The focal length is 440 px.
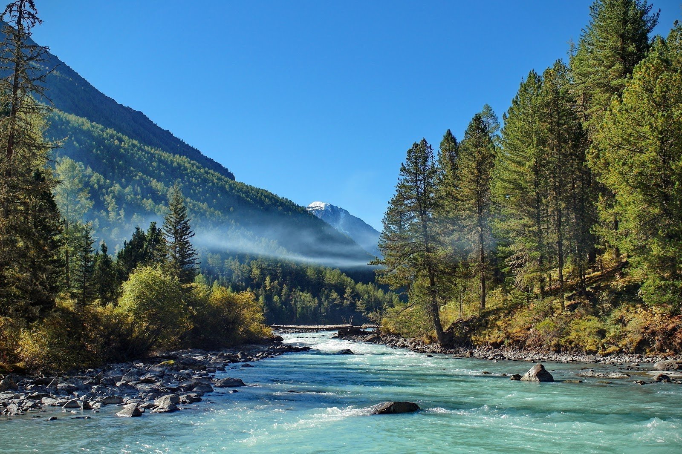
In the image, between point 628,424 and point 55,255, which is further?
point 55,255

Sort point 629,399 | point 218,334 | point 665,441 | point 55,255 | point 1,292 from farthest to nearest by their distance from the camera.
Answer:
point 218,334 > point 55,255 > point 1,292 > point 629,399 > point 665,441

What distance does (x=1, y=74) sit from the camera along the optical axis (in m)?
35.0

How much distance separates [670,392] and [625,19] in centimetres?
2968

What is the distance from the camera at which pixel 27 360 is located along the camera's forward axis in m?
21.6

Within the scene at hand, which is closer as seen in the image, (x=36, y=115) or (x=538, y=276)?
(x=36, y=115)

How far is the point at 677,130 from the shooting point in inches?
859

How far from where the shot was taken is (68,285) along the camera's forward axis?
46562 millimetres

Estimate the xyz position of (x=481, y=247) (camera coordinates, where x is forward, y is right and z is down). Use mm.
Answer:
(41750, 13416, 1969)

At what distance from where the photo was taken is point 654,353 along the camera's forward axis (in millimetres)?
24453

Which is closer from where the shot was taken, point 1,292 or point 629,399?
point 629,399

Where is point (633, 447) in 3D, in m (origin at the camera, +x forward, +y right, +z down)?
(11.15, 7.44, 5.61)

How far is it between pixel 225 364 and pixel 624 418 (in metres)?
27.4

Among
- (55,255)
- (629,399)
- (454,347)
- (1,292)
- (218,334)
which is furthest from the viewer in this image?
(218,334)

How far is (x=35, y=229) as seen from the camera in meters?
24.1

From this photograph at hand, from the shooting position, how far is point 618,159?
23.7 metres

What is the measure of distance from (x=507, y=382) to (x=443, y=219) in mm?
23386

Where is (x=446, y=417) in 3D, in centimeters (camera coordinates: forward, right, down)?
(1486, 356, 647)

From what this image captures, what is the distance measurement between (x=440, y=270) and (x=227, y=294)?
2575cm

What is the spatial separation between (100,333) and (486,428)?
25.2m

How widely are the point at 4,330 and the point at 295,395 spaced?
1526cm

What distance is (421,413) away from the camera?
15.5 metres

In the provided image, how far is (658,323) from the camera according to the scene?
2489 cm
